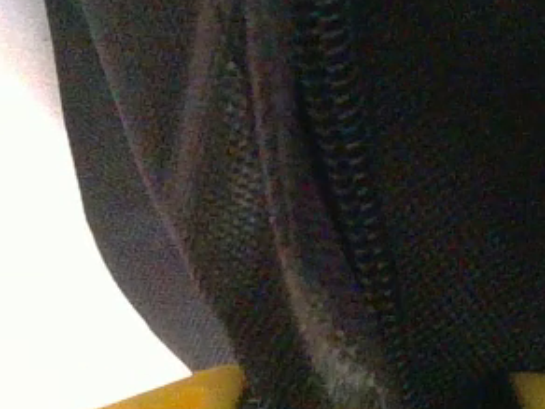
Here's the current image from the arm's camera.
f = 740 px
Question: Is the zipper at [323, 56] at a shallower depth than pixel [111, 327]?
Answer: yes

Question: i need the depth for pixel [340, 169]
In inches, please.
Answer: About 2.7 inches.

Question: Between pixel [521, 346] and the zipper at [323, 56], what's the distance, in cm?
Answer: Roughly 4.3 centimetres.

